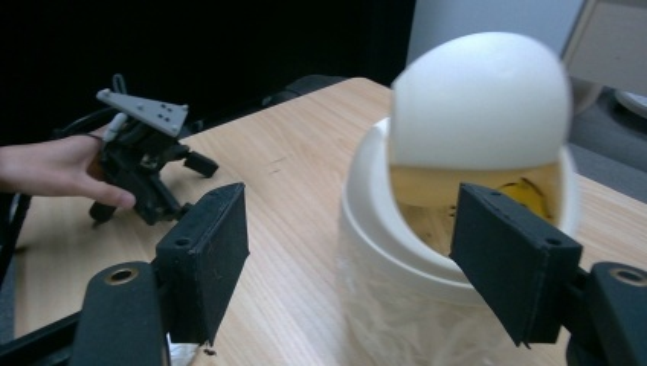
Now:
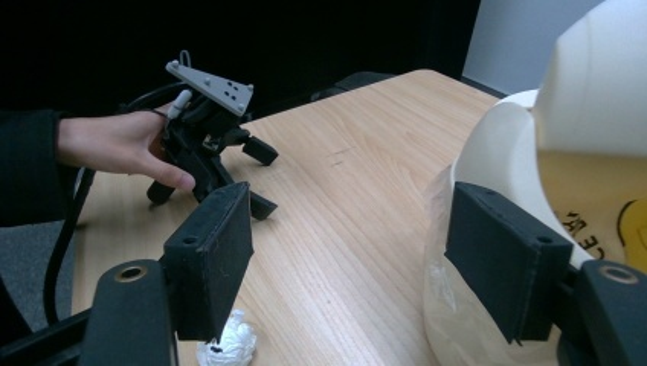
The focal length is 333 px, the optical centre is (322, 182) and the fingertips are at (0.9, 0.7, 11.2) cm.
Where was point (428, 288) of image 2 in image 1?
[338, 278]
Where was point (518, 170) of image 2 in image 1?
[375, 181]
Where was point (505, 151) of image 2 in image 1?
[368, 167]
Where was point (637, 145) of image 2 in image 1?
[449, 161]
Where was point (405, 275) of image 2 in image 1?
[331, 269]
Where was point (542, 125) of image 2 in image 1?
[393, 147]
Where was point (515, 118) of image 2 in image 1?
[376, 140]
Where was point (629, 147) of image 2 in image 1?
[444, 162]
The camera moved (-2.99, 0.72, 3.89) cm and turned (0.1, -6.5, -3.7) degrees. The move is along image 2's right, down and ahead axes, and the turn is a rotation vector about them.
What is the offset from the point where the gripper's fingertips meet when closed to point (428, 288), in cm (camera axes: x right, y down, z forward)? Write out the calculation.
Same point in image 1: (338, 278)
Lens distortion: small
With the camera's turn undone = (338, 278) rotated by (-0.1, 6.5, 3.7) degrees = (370, 282)
Parallax in x = 370 - 428 = -58 px
Pixels from centre = 370 - 322 = 48 px
Depth = (focal length * move right - pixels from centre * move ahead) / parallax = (333 * (-2.99) - 48 * 3.89) / (-58) = (-995.67 - 186.72) / (-58) = -1182.39 / (-58) = 20.4 cm
Right of the camera = (x - centre x) * depth / focal length = (428 - 322) * 20.4 / 333 = 6.5 cm
Down from the camera = (y - centre y) * depth / focal length = (288 - 182) * 20.4 / 333 = 6.5 cm
From the fingertips = (right, down, depth) - fingertips = (6.5, 6.5, 20.4) - (0.9, 0.7, 11.2) = (5.6, 5.8, 9.2) cm
If I closed now, would that point be between the fingertips? no
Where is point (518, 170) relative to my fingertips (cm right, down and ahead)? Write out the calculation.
Same point in image 1: (375, 181)
Lens distortion: small
With the camera's turn undone = (375, 181) rotated by (-0.1, 6.5, 3.7) degrees = (415, 186)
Parallax in x = 415 - 518 = -103 px
Pixels from centre = 415 - 322 = 93 px
Depth = (focal length * move right - pixels from centre * move ahead) / parallax = (333 * (-2.99) - 93 * 3.89) / (-103) = (-995.67 - 361.77) / (-103) = -1357.44 / (-103) = 13.2 cm
Right of the camera = (x - centre x) * depth / focal length = (518 - 322) * 13.2 / 333 = 7.8 cm
Down from the camera = (y - centre y) * depth / focal length = (170 - 182) * 13.2 / 333 = -0.5 cm
From the fingertips = (right, down, depth) - fingertips = (7.8, -0.5, 13.2) - (0.9, 0.7, 11.2) = (6.9, -1.2, 2.0) cm
If I closed now, would that point be between the fingertips? no
